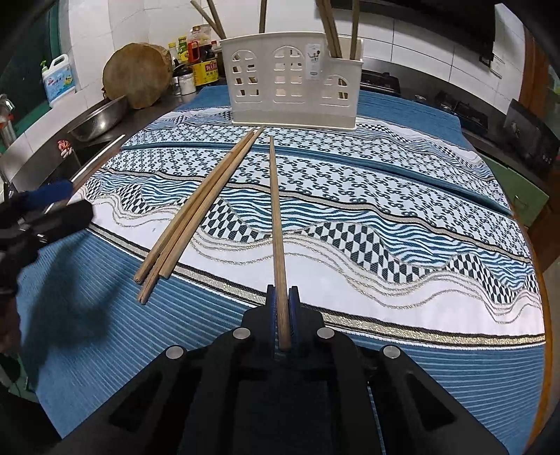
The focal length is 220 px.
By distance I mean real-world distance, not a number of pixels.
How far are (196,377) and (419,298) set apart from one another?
0.461 feet

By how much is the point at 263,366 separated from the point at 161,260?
0.122m

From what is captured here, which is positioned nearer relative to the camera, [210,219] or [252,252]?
[252,252]

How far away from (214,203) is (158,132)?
26.9 centimetres

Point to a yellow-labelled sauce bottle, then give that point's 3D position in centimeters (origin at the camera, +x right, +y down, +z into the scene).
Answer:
(205, 66), at (-28.0, -65.8, 59.6)

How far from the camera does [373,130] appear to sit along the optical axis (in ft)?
0.903

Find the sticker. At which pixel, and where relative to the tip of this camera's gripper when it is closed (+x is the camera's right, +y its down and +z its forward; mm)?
[314,60], offset (43, -259, 69)

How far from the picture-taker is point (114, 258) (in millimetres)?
157

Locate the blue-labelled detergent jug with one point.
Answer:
(59, 79)

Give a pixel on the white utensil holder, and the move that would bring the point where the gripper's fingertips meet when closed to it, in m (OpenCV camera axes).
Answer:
[296,79], offset (0.021, -0.244, 0.096)

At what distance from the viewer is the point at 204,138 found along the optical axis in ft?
0.893

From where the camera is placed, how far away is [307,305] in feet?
0.421

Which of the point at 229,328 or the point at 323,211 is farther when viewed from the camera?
the point at 323,211

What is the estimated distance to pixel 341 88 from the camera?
0.738 ft

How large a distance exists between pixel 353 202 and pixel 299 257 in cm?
7.4

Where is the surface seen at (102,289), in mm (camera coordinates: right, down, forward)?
(-155, 45, 137)

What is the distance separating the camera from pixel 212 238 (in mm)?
165

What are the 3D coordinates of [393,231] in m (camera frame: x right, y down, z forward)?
(0.093, -0.005, 0.159)

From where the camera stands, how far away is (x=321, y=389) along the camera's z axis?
0.314ft

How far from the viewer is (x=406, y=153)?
23.1 cm

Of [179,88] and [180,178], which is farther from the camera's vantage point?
[179,88]
